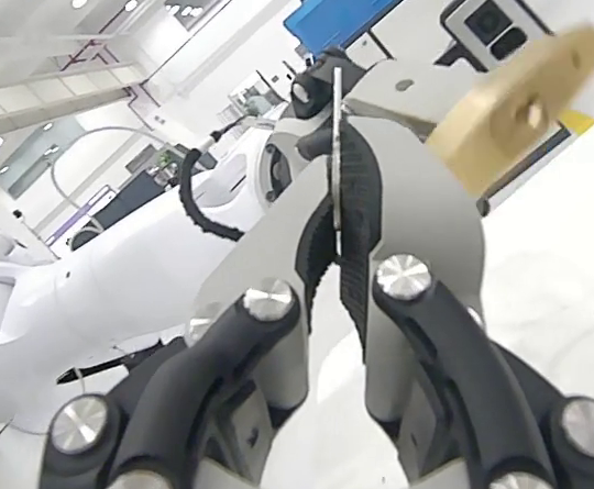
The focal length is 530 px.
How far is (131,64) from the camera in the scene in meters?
5.875

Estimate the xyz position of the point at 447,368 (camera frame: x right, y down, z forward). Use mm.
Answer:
(21, 17, 74)

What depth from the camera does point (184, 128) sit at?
5.835 m

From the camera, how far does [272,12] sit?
5.523 m

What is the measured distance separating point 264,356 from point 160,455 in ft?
0.066

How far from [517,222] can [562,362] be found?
173 mm

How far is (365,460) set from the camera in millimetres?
393

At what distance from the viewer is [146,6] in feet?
18.691

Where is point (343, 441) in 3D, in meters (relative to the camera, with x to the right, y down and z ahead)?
(0.037, 0.151, 0.432)

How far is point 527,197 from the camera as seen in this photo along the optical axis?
47.0 centimetres

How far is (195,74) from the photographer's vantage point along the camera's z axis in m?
5.687

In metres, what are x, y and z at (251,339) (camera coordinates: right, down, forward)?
(-0.007, 0.014, 0.081)

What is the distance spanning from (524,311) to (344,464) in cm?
17.3

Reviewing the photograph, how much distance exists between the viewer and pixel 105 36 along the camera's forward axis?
18.731 feet

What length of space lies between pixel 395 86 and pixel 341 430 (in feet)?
1.172

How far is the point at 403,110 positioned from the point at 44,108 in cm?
627.6

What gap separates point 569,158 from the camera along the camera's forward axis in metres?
0.459
